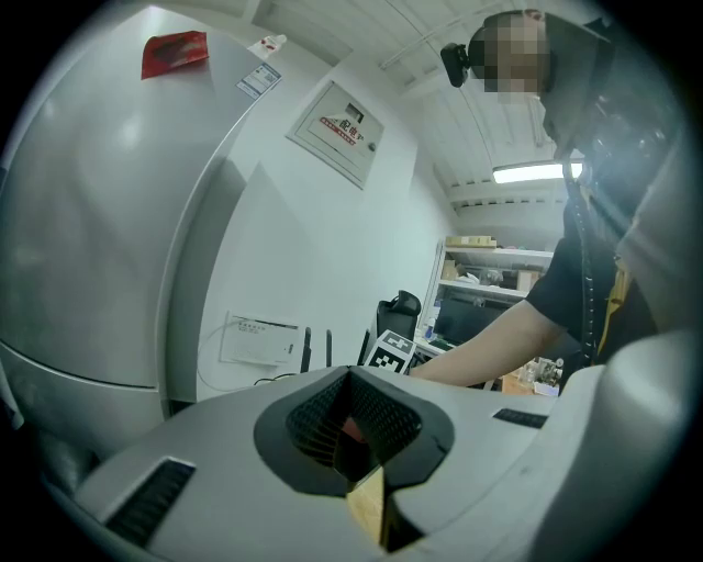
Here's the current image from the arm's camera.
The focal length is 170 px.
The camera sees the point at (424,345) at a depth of 1285 mm.
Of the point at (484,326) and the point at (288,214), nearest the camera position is the point at (288,214).
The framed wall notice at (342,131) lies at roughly 700 mm from the camera.
